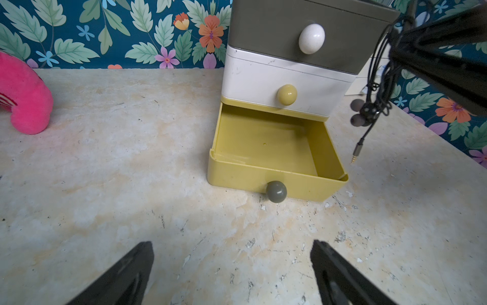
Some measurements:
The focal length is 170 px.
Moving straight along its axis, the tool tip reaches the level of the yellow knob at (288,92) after 20 centimeters.
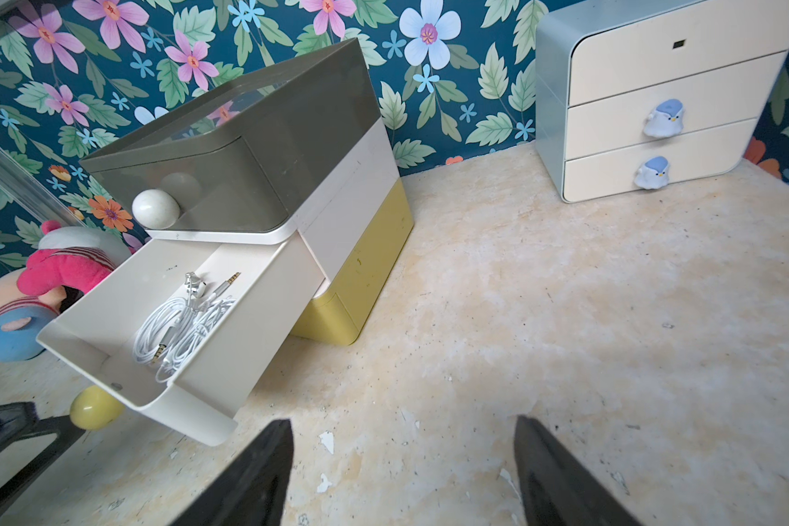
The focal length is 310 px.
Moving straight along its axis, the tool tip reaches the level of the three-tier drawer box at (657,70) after 26 centimeters.
